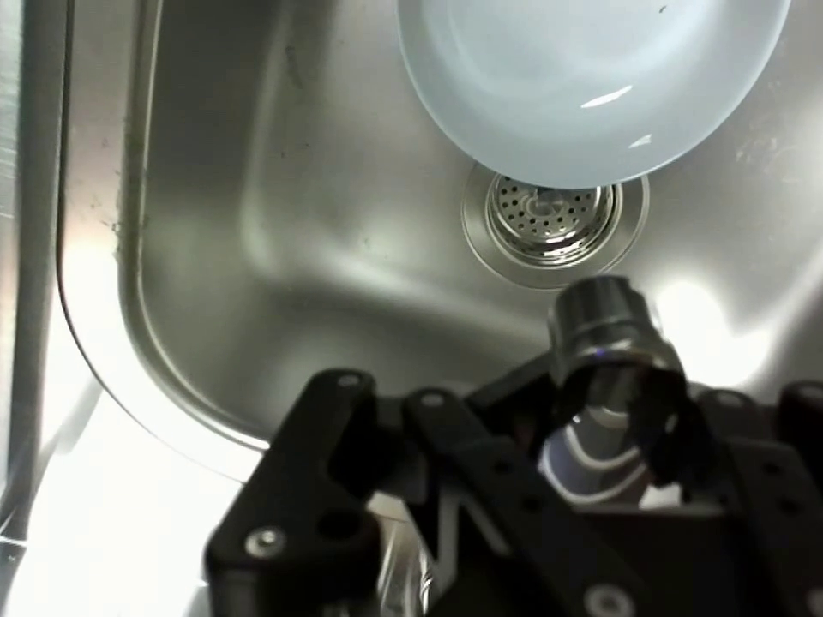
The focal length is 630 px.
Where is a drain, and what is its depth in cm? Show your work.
Position in the image: (548, 234)
Endpoints: (464, 223), (637, 236)
Size in pixels = sqrt((637 - 464)^2 + (236 - 223)^2) = 173 px
Real size: about 11.8 cm
Distance from the camera = focal length * real size / size in pixels = 630 * 11.8 / 173 = 43.0 cm
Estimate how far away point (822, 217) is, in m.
0.413
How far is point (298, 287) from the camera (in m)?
0.409
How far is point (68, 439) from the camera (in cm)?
38.7
